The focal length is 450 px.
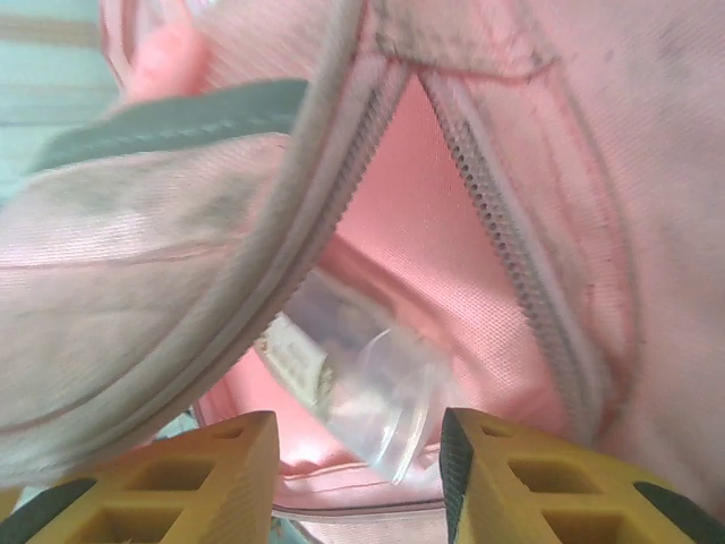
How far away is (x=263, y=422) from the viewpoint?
84mm

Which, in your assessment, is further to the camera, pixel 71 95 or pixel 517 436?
pixel 71 95

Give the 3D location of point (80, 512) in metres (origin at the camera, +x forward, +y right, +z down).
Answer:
(0.057, -0.036, 0.031)

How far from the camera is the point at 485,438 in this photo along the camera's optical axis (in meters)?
0.078

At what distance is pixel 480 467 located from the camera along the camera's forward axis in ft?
0.226

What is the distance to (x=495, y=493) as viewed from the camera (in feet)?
0.203

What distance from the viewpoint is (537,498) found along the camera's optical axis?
60 mm

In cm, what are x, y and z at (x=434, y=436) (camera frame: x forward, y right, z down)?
(12.1, 2.0, 4.6)

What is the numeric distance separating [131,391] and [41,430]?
0.013 metres

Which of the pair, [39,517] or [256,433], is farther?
[256,433]

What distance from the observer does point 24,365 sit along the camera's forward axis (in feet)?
0.217

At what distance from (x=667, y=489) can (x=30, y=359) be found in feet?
0.311

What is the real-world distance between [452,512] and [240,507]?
0.042 m

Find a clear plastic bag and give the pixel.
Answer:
(363,392)

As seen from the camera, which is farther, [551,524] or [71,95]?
[71,95]

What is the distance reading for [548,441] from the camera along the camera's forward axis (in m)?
0.076

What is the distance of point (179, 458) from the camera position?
0.236 ft

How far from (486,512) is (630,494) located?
20 mm
